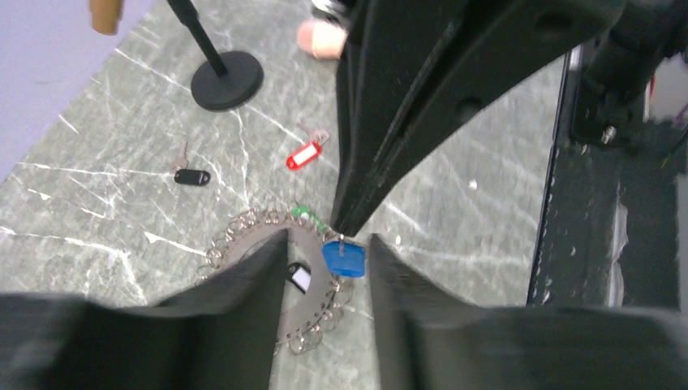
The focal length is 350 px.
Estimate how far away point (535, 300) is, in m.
0.33
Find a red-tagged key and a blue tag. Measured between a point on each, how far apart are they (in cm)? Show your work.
Red-tagged key: pixel (307, 153), depth ≈ 44.2 cm
Blue tag: pixel (345, 264), depth ≈ 16.9 cm
Offset in the image plane ≈ 9.8 cm
Depth offset = 44.2 - 16.9 = 27.3 cm
Distance = √(offset in the image plane² + depth offset²) = √(9.8² + 27.3²) = 29.0 cm
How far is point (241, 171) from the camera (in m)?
0.45
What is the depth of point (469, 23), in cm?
8.5
